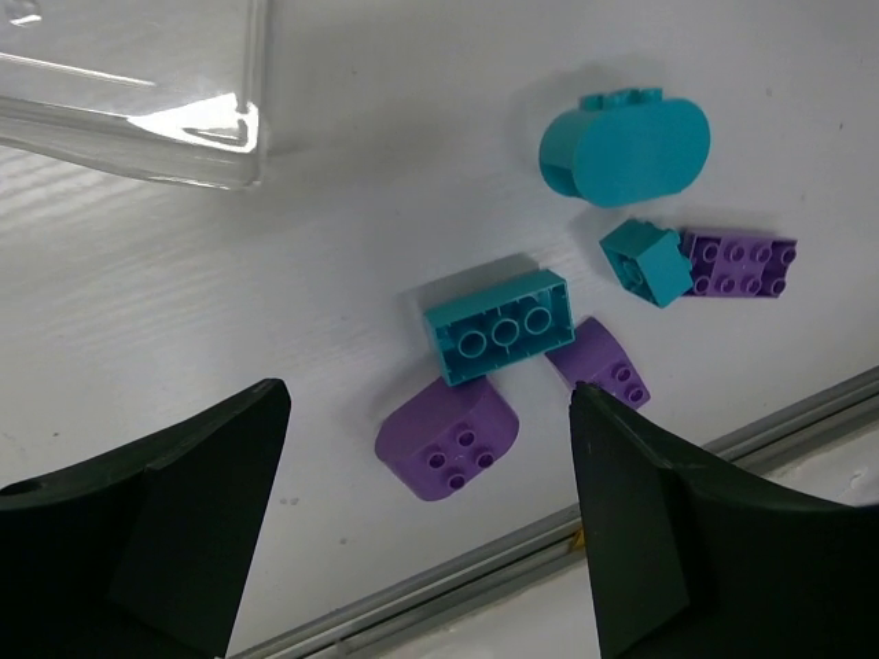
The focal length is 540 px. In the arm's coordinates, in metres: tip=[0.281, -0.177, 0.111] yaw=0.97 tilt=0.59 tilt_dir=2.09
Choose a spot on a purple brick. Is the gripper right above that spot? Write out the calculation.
Purple brick: pixel (449, 433)
Spot straight below the gripper: (363, 295)
Gap right in the image ~ 0.030 m
Gap up in the image ~ -0.054 m
Image right, in the arm's axes = (cos(yaw), sin(yaw)) = (cos(0.97), sin(0.97)) = (0.565, 0.825)
Image up, in the arm's axes = (-sin(yaw), cos(yaw)) = (-0.825, 0.565)
Move = gap right * image right + gap up * image up = 0.030 * (0.565, 0.825) + (-0.054) * (-0.825, 0.565) = (0.061, -0.006) m
New position = tip + move = (0.281, -0.177) + (0.061, -0.006) = (0.342, -0.183) m
Distance to move = sqrt(0.061**2 + (-0.006)**2) = 0.061 m
Lined up (within 0.02 m)? 0.061 >= 0.02, so no
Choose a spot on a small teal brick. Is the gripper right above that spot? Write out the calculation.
Small teal brick: pixel (486, 330)
Spot straight below the gripper: (363, 295)
Gap right in the image ~ 0.051 m
Gap up in the image ~ -0.013 m
Image right, in the arm's axes = (cos(yaw), sin(yaw)) = (cos(0.97), sin(0.97)) = (0.565, 0.825)
Image up, in the arm's axes = (-sin(yaw), cos(yaw)) = (-0.825, 0.565)
Move = gap right * image right + gap up * image up = 0.051 * (0.565, 0.825) + (-0.013) * (-0.825, 0.565) = (0.040, 0.035) m
New position = tip + move = (0.281, -0.177) + (0.040, 0.035) = (0.321, -0.142) m
Distance to move = sqrt(0.040**2 + 0.035**2) = 0.053 m
Lined up (within 0.02 m)? 0.053 >= 0.02, so no
